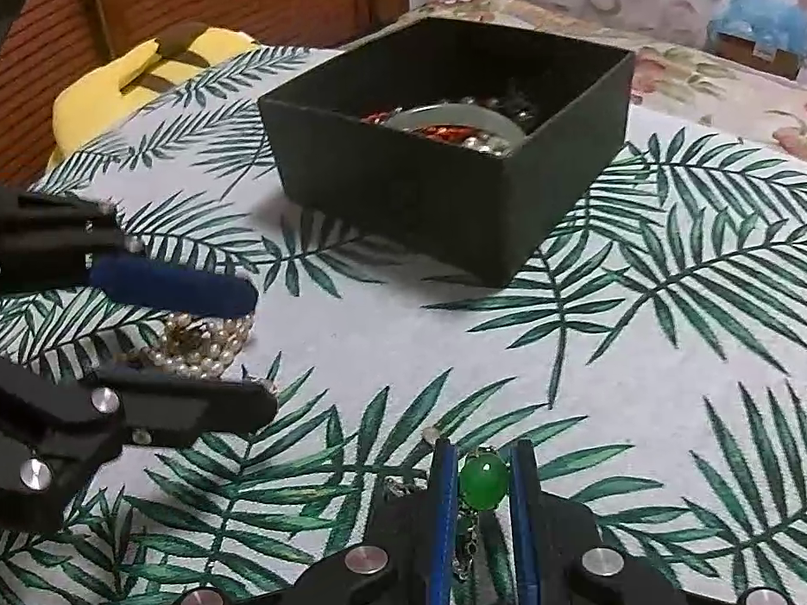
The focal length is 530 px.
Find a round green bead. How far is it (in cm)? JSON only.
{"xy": [483, 482], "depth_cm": 12.0}
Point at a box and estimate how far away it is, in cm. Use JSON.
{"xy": [474, 210], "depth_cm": 18.0}
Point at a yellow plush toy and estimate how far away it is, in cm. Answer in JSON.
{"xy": [99, 101], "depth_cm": 51.1}
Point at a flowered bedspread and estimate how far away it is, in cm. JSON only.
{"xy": [780, 381], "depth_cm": 16.6}
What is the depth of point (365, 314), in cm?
19.4
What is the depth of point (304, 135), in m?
0.20
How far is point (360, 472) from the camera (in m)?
0.15
